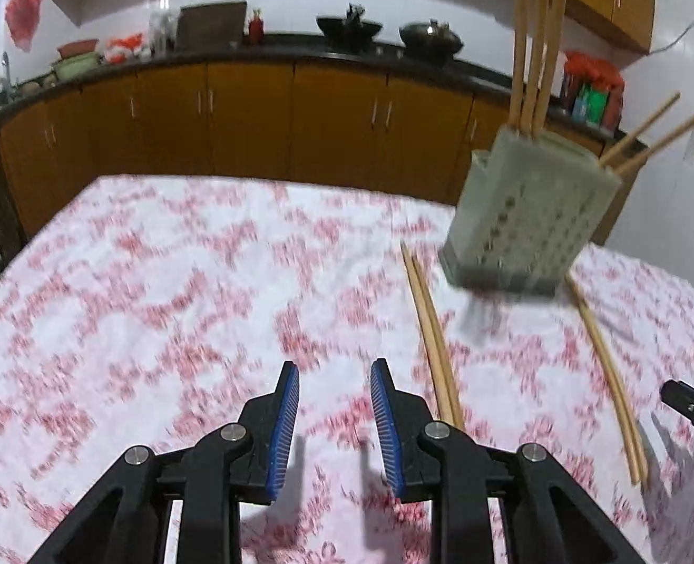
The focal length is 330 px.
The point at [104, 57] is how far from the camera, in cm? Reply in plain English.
The depth at the point at [104, 57] is 120.8 centimetres.

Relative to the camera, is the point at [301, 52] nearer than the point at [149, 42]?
Yes

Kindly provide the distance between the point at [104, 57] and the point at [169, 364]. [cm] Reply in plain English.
As the crow flies, the point at [104, 57] to the point at [169, 364] is 224.4 centimetres.

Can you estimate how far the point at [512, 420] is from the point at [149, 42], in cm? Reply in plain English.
Going straight from the point at [149, 42] to the point at [512, 420] covers 227.1 centimetres.

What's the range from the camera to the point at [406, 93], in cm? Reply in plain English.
Seen from the camera, the point at [406, 93] lies at a depth of 116.4 centimetres.

